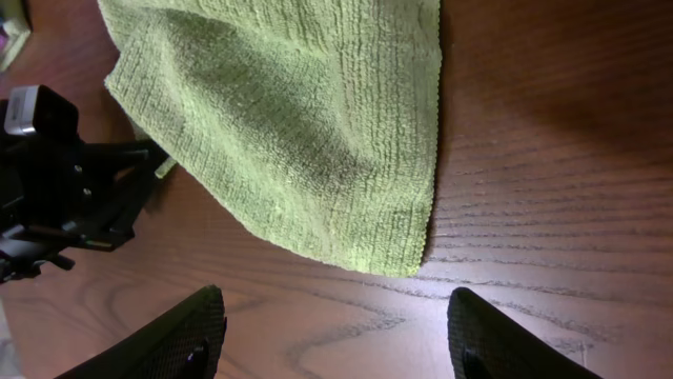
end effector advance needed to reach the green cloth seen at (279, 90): 0.131 meters
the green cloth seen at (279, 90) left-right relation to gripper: left
